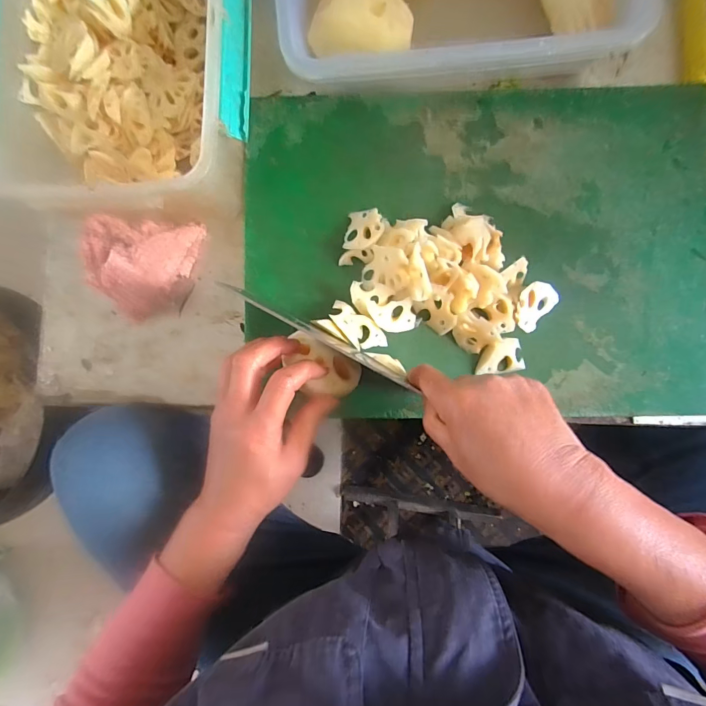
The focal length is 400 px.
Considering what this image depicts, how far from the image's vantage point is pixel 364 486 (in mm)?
809

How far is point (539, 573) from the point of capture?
0.434 m

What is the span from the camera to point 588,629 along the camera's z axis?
225mm

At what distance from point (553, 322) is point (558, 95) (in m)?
0.224

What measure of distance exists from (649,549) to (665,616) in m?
0.043

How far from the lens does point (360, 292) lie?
0.377 m

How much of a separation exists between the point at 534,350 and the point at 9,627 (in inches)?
42.58

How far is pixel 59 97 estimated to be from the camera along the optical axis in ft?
1.242

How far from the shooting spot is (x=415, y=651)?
0.211m

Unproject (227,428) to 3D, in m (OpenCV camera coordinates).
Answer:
(-0.096, 0.058, 0.313)

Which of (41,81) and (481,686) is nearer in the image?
(481,686)

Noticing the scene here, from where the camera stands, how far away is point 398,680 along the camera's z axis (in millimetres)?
199

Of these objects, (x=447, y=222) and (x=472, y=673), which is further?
(x=447, y=222)

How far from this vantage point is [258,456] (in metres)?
0.298

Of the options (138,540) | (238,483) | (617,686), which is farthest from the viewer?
(138,540)

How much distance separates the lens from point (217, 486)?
32.4cm

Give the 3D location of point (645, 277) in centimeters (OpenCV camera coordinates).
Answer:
(27.9, -7.2, 36.8)

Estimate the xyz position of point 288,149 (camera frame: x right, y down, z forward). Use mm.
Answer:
(-64, -203, 401)

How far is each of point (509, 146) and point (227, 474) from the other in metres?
0.393

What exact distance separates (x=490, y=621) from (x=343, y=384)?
193mm

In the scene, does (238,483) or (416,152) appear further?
(416,152)

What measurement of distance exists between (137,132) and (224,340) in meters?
0.206

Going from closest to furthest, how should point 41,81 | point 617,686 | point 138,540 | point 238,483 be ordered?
point 617,686, point 238,483, point 138,540, point 41,81
